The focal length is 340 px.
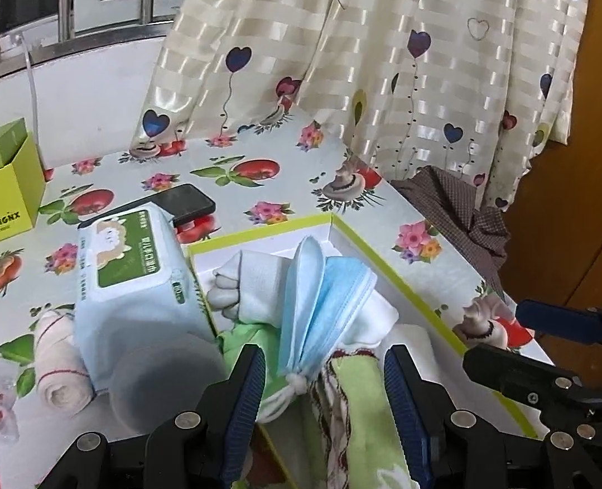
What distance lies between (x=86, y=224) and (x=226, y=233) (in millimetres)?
174

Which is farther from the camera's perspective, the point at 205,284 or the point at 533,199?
the point at 533,199

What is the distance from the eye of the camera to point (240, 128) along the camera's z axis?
59.6cm

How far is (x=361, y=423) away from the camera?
0.172 metres

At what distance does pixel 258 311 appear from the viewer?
0.777ft

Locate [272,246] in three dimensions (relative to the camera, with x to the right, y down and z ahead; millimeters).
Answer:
(-28, 2, 334)

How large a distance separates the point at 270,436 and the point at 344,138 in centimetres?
59.8

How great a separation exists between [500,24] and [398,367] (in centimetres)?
74.4

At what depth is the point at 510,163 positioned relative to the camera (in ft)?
2.472

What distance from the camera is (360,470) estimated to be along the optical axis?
151mm

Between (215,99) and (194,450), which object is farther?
(215,99)

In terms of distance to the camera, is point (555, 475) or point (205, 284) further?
point (205, 284)

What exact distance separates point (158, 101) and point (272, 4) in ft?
0.759

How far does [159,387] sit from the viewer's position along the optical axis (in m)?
0.166

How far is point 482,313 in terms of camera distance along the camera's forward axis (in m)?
0.289

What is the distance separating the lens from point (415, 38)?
1.970ft

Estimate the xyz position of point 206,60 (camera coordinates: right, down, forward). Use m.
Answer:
(-0.149, -0.287, 0.464)
